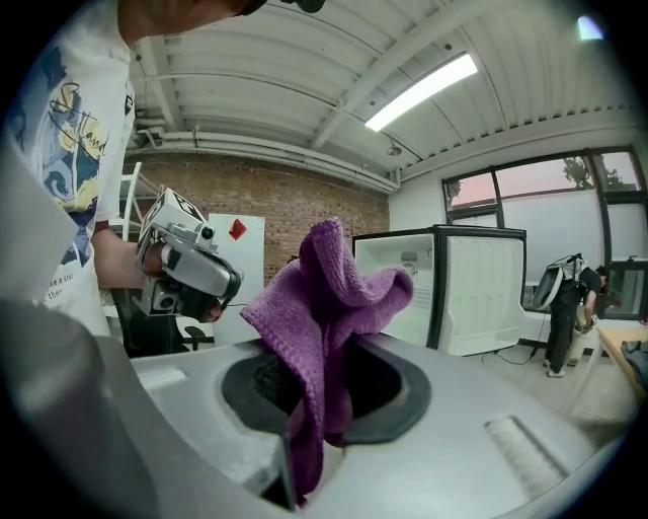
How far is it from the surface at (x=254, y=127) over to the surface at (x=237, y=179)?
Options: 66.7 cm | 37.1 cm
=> 66.7 cm
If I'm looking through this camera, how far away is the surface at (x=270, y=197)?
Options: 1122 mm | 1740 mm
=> 1740 mm
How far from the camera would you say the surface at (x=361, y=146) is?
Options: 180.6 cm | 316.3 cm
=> 180.6 cm
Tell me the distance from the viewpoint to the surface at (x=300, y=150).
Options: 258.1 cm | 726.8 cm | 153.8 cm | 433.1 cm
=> 153.8 cm
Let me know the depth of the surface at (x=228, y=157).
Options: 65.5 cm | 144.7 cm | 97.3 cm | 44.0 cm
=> 144.7 cm
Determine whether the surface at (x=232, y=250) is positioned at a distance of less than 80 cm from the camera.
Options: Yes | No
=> No
